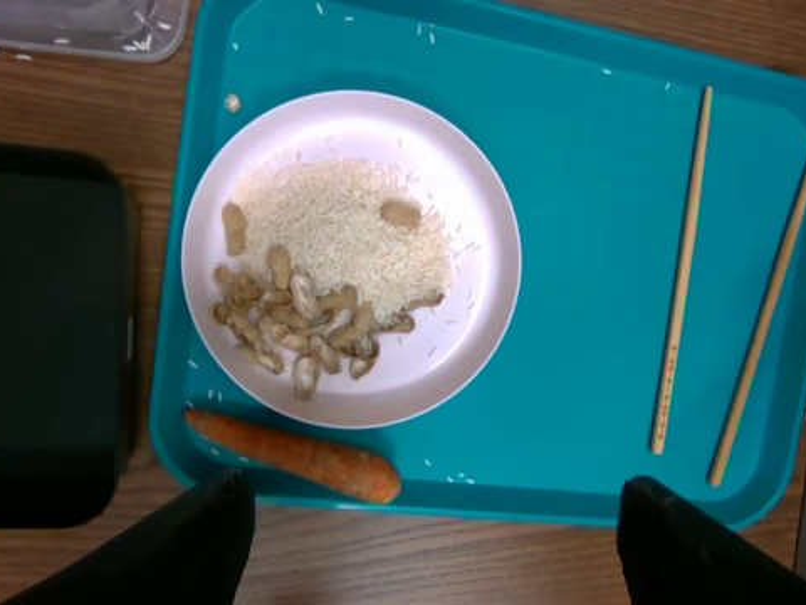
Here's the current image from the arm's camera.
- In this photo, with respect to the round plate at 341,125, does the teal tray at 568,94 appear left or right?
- right
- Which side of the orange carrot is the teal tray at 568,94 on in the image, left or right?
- right
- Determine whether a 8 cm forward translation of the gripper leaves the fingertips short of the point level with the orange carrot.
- yes
